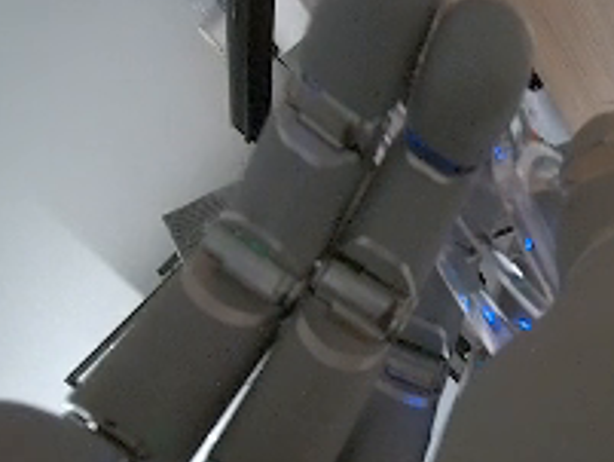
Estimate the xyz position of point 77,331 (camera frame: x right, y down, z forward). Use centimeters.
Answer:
(-65.9, 30.2, 226.6)

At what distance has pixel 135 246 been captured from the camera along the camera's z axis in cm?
227.8

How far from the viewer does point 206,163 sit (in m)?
2.29

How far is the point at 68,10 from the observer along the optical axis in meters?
2.19

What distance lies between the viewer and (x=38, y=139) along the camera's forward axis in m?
2.21

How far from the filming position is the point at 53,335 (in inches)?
88.75

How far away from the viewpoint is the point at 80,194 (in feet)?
7.36

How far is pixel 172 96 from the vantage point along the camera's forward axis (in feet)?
7.42

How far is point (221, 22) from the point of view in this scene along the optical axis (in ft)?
7.16

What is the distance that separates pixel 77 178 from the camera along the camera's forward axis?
223.8cm

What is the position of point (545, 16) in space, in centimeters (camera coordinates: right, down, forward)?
(17.7, -14.5, 50.1)

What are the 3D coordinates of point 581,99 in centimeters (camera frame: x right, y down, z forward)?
(22.1, -9.8, 53.0)
